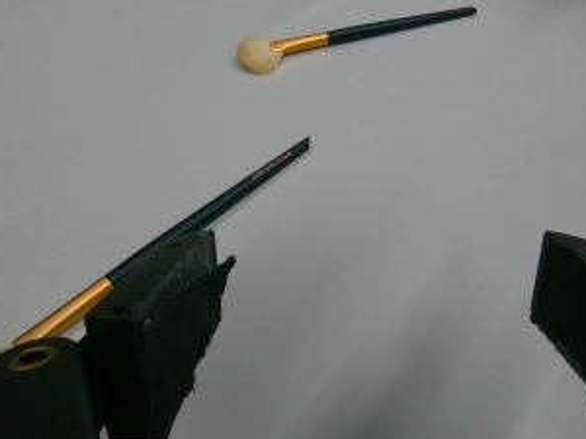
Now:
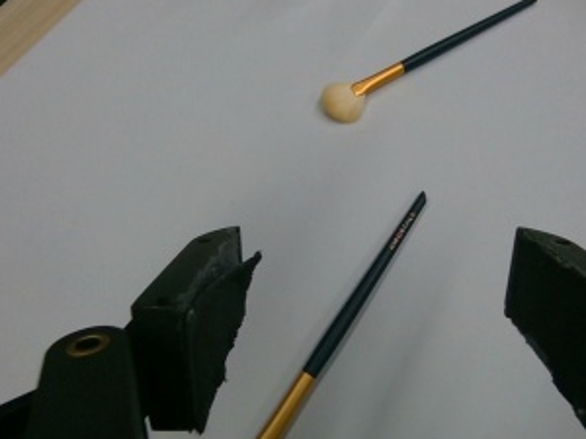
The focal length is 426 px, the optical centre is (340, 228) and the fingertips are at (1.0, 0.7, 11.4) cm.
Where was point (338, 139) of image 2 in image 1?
[247, 87]
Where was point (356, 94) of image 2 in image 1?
[274, 50]
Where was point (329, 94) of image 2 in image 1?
[246, 44]
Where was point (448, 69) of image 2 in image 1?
[374, 49]
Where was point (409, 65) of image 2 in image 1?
[334, 37]
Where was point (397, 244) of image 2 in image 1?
[263, 176]
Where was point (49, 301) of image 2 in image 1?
out of view
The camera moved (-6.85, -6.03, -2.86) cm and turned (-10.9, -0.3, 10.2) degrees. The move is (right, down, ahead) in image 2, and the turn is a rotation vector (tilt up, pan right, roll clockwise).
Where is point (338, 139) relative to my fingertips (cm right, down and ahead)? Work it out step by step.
In image 1: (247, 87)
Lens distortion: small
With the camera's turn undone = (247, 87) rotated by (10.9, 0.3, -10.2) degrees = (209, 11)
Shift in x = 209 - 338 = -129 px
Pixels from centre = 209 - 340 = -131 px
Depth = (focal length * move right - pixels from centre * move ahead) / shift = (426 * (-6.85) - (-131) * (-2.86)) / (-129) = (-2918.1 - 374.66) / (-129) = -3292.76 / (-129) = 25.5 cm
Right of the camera = (x - centre x) * depth / focal length = (338 - 340) * 25.5 / 426 = -0.1 cm
Down from the camera = (y - centre y) * depth / focal length = (139 - 228) * 25.5 / 426 = -5.3 cm
Offset = (right, down, depth) - fingertips = (-0.1, -5.3, 25.5) - (1.0, 0.7, 11.4) = (-1.1, -6.0, 14.1) cm
Between the fingers? no
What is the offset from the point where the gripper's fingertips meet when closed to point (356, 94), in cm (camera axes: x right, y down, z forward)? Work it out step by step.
In image 1: (274, 50)
Lens distortion: small
With the camera's turn undone = (274, 50) rotated by (10.9, 0.3, -10.2) degrees = (228, -37)
Shift in y = -37 - 94 = -131 px
Pixels from centre = -37 - 228 = -265 px
Depth = (focal length * move down - pixels from centre * move ahead) / shift = (426 * (-6.03) - (-265) * (-2.86)) / (-131) = (-2568.78 - 757.9) / (-131) = -3326.68 / (-131) = 25.4 cm
Right of the camera = (x - centre x) * depth / focal length = (356 - 340) * 25.4 / 426 = 1.0 cm
Down from the camera = (y - centre y) * depth / focal length = (94 - 228) * 25.4 / 426 = -8.0 cm
Offset = (right, down, depth) - fingertips = (1.0, -8.0, 25.4) - (1.0, 0.7, 11.4) = (0.0, -8.7, 14.0) cm
Between the fingers? no
